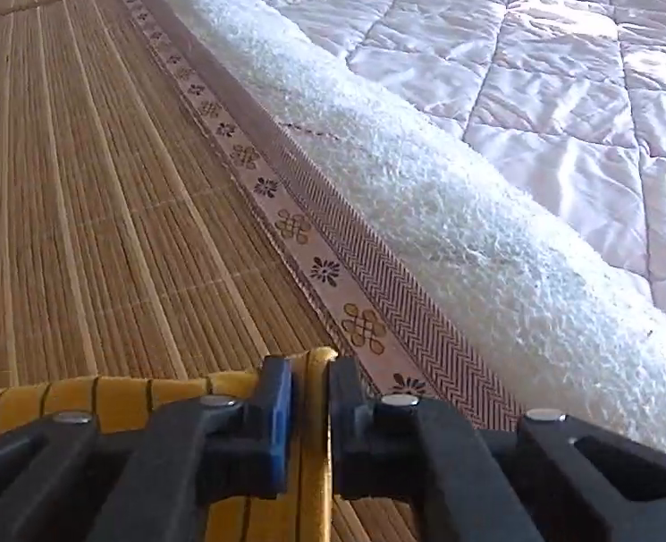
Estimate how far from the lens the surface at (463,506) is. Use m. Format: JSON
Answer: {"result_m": 0.069}
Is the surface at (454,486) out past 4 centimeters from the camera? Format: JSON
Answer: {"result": true}
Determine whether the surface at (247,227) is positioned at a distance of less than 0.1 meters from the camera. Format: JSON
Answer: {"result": false}
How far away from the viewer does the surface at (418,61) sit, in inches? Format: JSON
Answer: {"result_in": 43.9}
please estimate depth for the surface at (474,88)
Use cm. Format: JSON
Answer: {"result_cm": 102.0}
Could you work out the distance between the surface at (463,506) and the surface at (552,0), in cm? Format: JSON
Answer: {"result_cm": 154.6}
